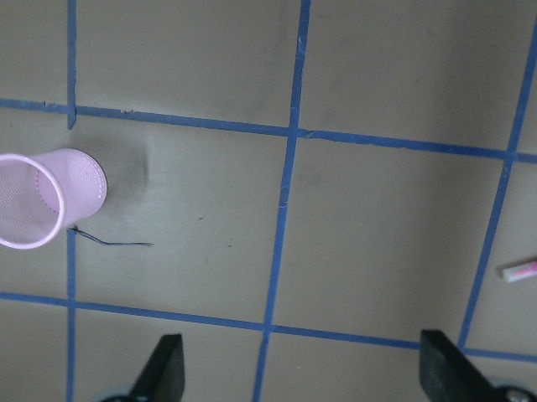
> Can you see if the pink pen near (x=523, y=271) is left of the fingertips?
No
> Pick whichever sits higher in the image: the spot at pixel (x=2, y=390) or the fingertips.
The fingertips.
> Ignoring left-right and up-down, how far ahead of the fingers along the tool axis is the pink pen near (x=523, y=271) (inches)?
Roughly 11.3 inches.
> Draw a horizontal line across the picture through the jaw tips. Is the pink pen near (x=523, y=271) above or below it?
Above.
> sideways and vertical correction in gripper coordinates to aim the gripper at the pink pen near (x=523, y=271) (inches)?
Right by 11.1 inches, down by 2.2 inches.
